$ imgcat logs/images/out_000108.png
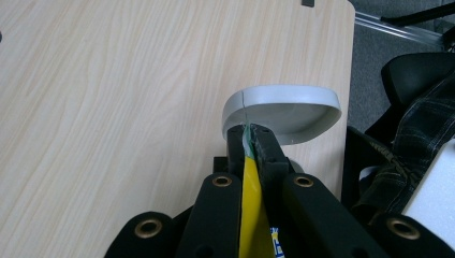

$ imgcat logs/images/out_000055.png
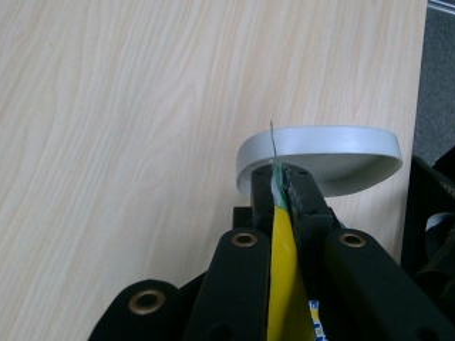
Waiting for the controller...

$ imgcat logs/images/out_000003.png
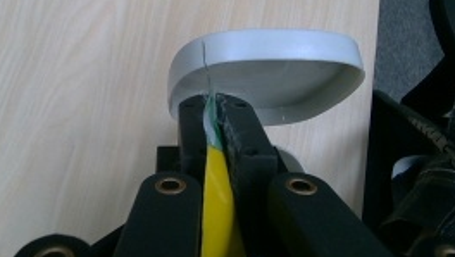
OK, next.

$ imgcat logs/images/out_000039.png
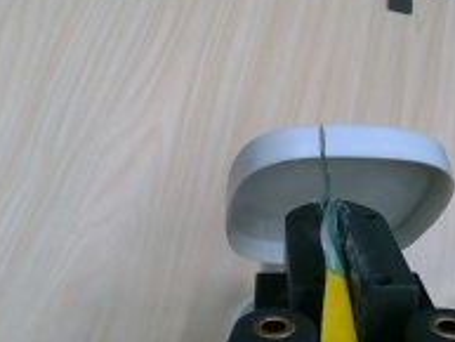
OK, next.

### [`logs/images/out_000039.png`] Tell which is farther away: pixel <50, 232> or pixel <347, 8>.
I think pixel <347, 8>.

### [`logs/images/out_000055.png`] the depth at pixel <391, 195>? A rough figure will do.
Close to 30 cm.

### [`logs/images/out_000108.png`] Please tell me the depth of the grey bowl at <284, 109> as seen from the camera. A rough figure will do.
I'd say 15 cm.

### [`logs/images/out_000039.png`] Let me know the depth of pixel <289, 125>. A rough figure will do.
Looks like 37 cm.

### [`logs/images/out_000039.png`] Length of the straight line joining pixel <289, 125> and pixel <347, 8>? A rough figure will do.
Approximately 13 cm.

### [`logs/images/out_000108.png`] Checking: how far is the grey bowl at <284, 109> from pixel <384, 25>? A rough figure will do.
My estimate is 148 cm.

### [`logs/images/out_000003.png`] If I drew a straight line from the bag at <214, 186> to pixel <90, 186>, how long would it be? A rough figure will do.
About 21 cm.

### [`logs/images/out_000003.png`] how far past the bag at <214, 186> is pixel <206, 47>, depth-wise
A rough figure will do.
By about 4 cm.

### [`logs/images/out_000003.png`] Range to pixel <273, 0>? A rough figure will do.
Roughly 34 cm from the viewpoint.

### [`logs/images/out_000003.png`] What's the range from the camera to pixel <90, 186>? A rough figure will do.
27 cm, roughly.

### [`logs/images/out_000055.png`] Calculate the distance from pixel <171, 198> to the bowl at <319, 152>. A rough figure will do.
Just about 20 cm.

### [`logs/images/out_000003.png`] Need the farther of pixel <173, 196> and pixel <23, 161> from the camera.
I think pixel <23, 161>.

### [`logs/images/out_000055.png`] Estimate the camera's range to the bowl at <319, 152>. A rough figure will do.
Maybe 12 cm.

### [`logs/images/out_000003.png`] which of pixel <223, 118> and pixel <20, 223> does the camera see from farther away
Looks like pixel <20, 223>.

